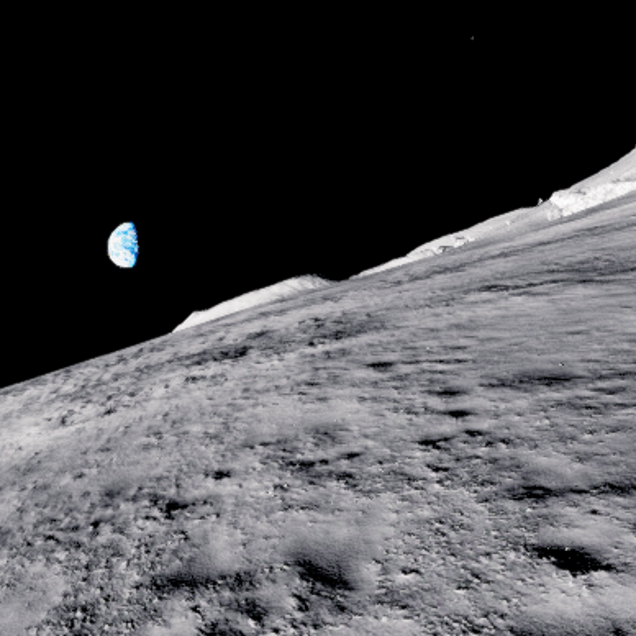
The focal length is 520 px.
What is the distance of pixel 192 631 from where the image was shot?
216 inches

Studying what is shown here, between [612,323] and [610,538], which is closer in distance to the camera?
[610,538]

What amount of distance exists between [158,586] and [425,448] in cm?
396

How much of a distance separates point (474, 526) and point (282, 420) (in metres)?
6.08

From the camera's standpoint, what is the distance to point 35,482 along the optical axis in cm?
1265

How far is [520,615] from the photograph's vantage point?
456cm

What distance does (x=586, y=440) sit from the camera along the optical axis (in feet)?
23.1

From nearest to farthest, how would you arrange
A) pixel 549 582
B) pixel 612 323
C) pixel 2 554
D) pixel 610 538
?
pixel 549 582, pixel 610 538, pixel 2 554, pixel 612 323

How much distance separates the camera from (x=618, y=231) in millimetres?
29319

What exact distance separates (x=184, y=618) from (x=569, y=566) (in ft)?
12.2

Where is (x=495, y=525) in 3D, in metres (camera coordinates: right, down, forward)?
(1.83, 2.09, 5.81)

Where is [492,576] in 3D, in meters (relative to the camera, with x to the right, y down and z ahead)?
(1.55, 2.26, 5.09)

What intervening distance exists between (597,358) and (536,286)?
1025 cm

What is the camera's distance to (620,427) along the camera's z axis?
7.15m

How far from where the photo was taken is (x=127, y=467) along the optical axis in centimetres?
1155

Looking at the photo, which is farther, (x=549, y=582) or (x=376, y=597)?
(x=376, y=597)

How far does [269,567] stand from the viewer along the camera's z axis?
6188 mm

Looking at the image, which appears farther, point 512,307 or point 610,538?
point 512,307

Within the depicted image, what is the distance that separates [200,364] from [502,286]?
46.2 ft

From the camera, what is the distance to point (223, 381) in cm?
1850

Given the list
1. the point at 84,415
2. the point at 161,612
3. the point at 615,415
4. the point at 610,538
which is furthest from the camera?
the point at 84,415

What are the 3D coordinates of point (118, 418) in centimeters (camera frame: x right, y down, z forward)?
(-659, 320, 1786)

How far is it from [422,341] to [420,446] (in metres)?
7.44
